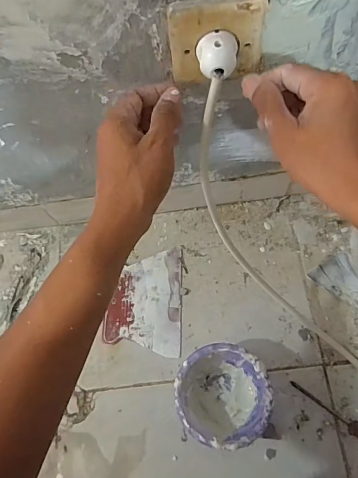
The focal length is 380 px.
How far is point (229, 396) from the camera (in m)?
0.500
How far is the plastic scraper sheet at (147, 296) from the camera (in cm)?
60.9
